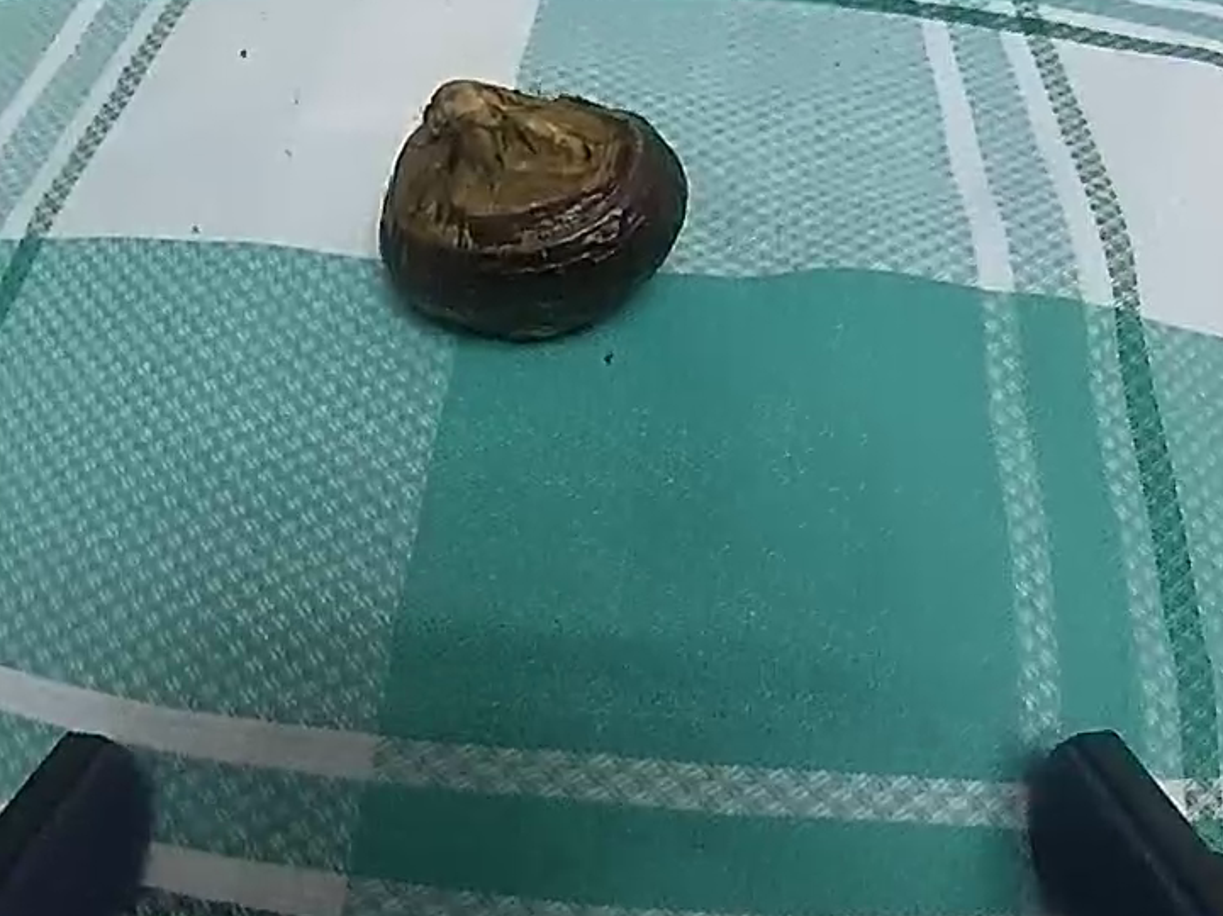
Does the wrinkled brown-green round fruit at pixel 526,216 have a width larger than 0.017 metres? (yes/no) yes
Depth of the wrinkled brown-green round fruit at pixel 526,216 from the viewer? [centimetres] 13.1 centimetres
